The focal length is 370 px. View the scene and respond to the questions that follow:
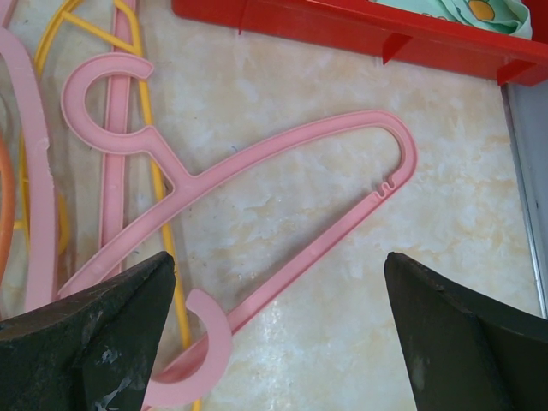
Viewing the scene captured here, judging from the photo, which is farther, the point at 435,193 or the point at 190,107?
the point at 435,193

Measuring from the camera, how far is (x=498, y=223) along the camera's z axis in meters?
0.380

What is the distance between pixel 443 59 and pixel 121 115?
312 millimetres

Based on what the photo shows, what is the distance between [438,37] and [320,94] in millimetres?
112

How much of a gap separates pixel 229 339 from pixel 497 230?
0.994 ft

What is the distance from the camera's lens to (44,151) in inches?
10.08

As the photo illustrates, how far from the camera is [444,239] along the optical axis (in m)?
0.360

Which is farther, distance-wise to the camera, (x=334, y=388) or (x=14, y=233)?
(x=334, y=388)

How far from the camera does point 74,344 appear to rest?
3.14 inches

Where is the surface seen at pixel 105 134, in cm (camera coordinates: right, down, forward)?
(-12.3, -5.2, 27.6)

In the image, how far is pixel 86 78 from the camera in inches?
11.00

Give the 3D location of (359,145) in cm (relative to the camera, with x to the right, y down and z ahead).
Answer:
(8.2, -5.7, 35.3)

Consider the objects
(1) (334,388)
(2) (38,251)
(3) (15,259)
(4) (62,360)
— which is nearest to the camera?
(4) (62,360)

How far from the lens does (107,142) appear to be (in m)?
0.276

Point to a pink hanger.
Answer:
(261,151)

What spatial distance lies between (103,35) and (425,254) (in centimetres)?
33.8

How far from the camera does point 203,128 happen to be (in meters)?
0.318

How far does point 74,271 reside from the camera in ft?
0.905
